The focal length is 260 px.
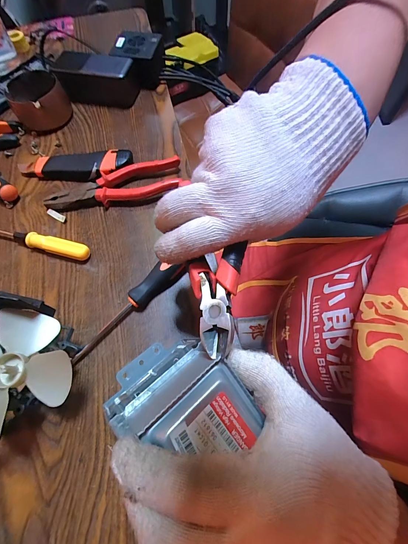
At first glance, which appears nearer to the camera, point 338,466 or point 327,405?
point 338,466

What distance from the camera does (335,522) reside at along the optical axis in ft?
0.454

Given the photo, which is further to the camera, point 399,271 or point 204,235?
point 399,271

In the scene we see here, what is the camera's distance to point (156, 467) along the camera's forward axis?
5.02 inches

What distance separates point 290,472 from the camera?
5.31 inches

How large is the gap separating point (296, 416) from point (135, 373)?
141 mm

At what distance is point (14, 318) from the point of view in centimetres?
23.9

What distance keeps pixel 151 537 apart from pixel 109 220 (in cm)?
32.8

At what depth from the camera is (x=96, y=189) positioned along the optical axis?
36.4 cm

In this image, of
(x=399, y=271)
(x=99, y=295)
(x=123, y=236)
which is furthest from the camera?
(x=123, y=236)

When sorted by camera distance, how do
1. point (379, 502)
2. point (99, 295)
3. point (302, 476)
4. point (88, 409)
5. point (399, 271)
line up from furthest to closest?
point (99, 295), point (88, 409), point (399, 271), point (379, 502), point (302, 476)

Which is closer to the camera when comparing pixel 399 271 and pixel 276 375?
pixel 276 375

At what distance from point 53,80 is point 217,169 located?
435 millimetres

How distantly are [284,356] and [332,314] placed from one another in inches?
4.34

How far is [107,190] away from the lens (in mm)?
357

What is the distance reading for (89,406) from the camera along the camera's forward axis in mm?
267

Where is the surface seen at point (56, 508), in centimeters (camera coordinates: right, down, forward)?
(-13.4, 21.5, 23.2)

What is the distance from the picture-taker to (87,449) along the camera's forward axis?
250 mm

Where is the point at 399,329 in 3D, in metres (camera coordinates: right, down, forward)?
(0.170, 0.050, 0.229)

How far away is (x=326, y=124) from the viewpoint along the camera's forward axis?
16.8 centimetres

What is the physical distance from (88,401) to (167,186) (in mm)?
278

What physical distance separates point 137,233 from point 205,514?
299 mm

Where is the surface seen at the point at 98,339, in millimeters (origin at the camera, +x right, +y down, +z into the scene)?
(-120, 76, 291)
